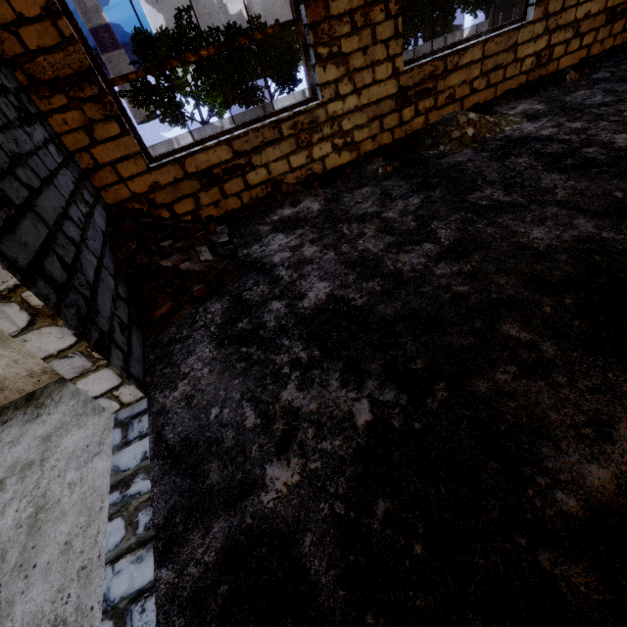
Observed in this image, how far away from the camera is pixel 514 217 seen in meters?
3.39

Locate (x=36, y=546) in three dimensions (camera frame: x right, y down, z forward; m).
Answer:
(-1.84, 1.55, 2.09)

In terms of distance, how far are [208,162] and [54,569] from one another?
16.2 feet

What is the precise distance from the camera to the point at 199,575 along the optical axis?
68.4 inches

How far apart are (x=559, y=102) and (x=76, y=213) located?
25.0ft

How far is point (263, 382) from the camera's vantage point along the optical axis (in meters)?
2.60

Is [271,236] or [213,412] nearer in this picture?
[213,412]

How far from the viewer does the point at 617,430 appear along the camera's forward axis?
5.76ft

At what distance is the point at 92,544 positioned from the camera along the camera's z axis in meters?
2.01

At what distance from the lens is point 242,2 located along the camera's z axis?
209 feet

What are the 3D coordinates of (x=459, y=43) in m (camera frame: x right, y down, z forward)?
(2.65, -4.89, 5.68)

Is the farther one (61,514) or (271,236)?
(271,236)

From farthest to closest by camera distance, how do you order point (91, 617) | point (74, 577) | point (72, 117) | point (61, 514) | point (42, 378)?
1. point (72, 117)
2. point (42, 378)
3. point (61, 514)
4. point (74, 577)
5. point (91, 617)

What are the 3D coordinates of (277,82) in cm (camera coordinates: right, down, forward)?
(-264, -1705, 2317)

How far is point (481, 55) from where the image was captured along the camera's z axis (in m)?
5.82

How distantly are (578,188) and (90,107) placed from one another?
597 centimetres

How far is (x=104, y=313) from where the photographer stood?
2.81 m

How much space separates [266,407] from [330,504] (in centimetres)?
84

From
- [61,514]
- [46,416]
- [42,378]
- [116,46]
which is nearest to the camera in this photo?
[61,514]

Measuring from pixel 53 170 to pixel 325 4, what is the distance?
426cm

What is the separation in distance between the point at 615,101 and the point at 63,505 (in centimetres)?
851

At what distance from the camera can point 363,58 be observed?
198 inches
